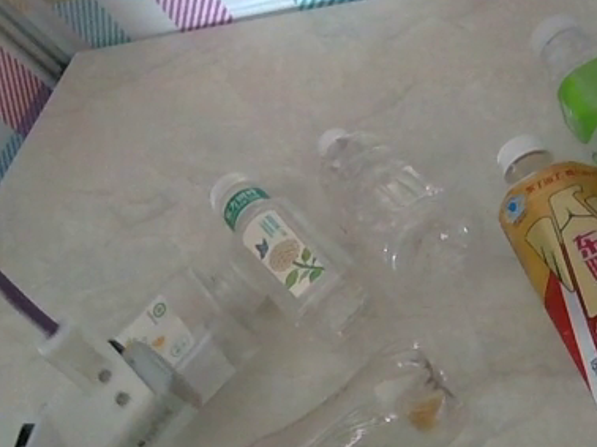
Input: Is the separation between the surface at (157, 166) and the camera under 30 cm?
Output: No
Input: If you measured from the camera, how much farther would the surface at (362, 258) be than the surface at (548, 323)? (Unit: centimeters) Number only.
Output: 5.6
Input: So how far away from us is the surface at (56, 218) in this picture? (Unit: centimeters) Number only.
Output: 67.3
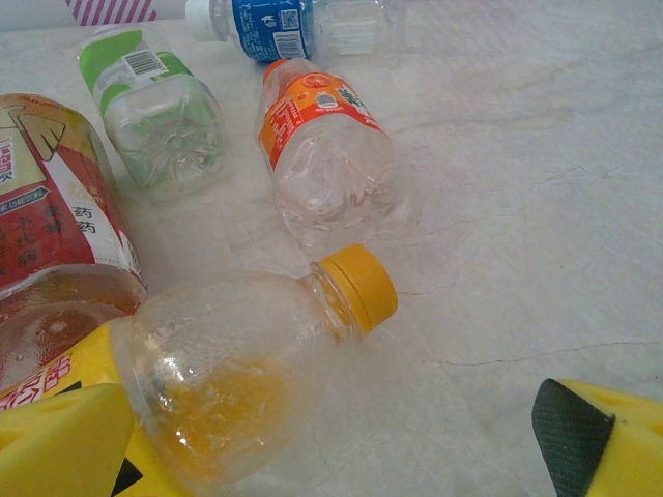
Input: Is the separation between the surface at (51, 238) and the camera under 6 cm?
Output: No
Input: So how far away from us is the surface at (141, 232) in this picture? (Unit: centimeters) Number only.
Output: 22.0
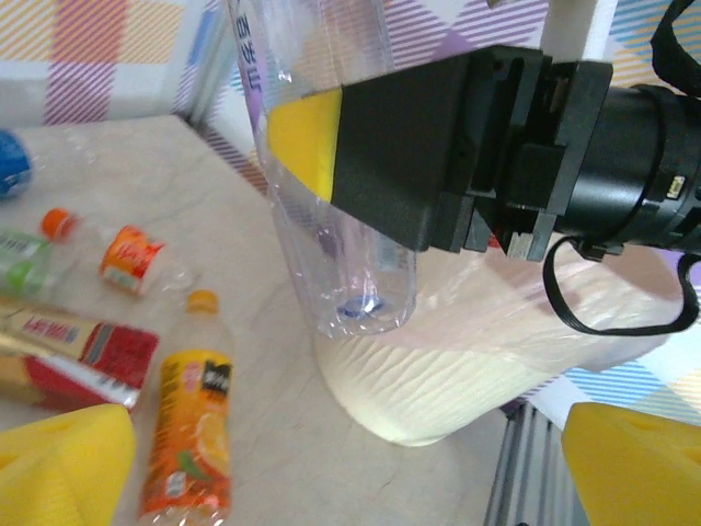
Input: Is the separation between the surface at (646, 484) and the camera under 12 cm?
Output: Yes
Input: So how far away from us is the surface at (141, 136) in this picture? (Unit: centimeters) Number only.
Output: 62.1
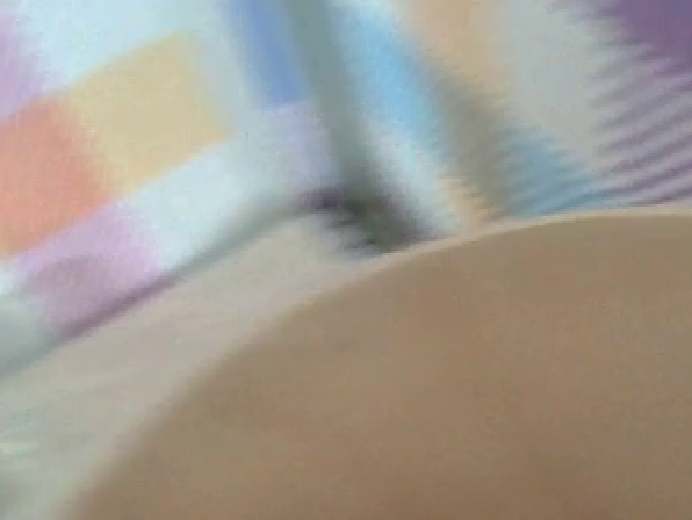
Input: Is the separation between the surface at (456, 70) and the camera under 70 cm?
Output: Yes
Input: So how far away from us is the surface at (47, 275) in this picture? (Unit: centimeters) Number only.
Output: 65.3
